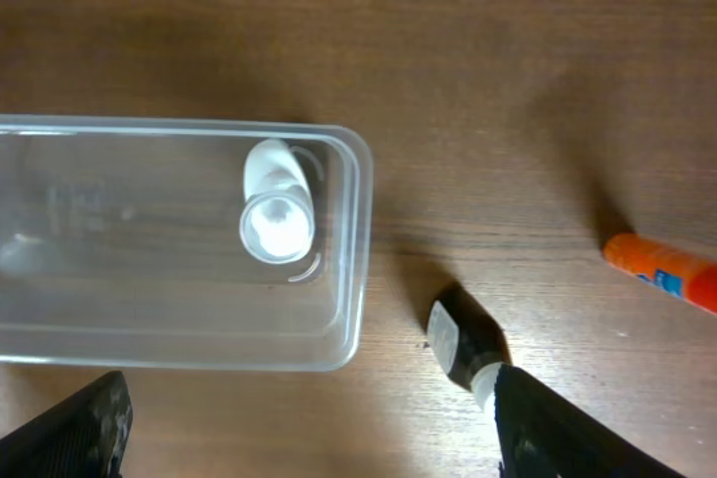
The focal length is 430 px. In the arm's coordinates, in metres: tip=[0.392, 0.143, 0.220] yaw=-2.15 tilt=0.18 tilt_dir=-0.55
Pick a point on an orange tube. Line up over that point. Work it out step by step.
Orange tube: at (669, 271)
Spot straight below the gripper: (298, 252)
Error right in the image ≈ 0.230 m
Error up in the image ≈ -0.029 m
Image right, in the arm's axes = (cos(yaw), sin(yaw)) = (cos(-2.15), sin(-2.15)) = (-0.547, -0.837)
Image up, in the arm's axes = (-sin(yaw), cos(yaw)) = (0.837, -0.547)
Move = error right × image right + error up × image up = 0.230 × (-0.547, -0.837) + (-0.029) × (0.837, -0.547) = (-0.150, -0.177) m
New position = tip + move = (0.392, 0.143) + (-0.150, -0.177) = (0.242, -0.034) m
Length of the move = √((-0.150)² + (-0.177)²) = 0.232 m
Already lined up (within 0.02 m)? 0.232 ≥ 0.02, so no
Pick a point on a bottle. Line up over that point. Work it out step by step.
Bottle: at (278, 217)
Spot straight below the gripper: (298, 252)
Error right in the image ≈ -0.010 m
Error up in the image ≈ 0.019 m
Image right, in the arm's axes = (cos(yaw), sin(yaw)) = (cos(-2.15), sin(-2.15)) = (-0.547, -0.837)
Image up, in the arm's axes = (-sin(yaw), cos(yaw)) = (0.837, -0.547)
Move = error right × image right + error up × image up = -0.010 × (-0.547, -0.837) + 0.019 × (0.837, -0.547) = (0.021, -0.002) m
New position = tip + move = (0.392, 0.143) + (0.021, -0.002) = (0.413, 0.141) m
Length of the move = √(0.021² + (-0.002)²) = 0.021 m
Already lined up (within 0.02 m)? 0.021 ≥ 0.02, so no
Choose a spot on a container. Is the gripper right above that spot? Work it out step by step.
Container: at (33, 319)
Spot straight below the gripper: (298, 252)
Error right in the image ≈ -0.215 m
Error up in the image ≈ -0.094 m
Image right, in the arm's axes = (cos(yaw), sin(yaw)) = (cos(-2.15), sin(-2.15)) = (-0.547, -0.837)
Image up, in the arm's axes = (-sin(yaw), cos(yaw)) = (0.837, -0.547)
Move = error right × image right + error up × image up = -0.215 × (-0.547, -0.837) + (-0.094) × (0.837, -0.547) = (0.039, 0.231) m
New position = tip + move = (0.392, 0.143) + (0.039, 0.231) = (0.431, 0.374) m
Length of the move = √(0.039² + 0.231²) = 0.234 m
Lined up (within 0.02 m)? 0.234 ≥ 0.02, so no
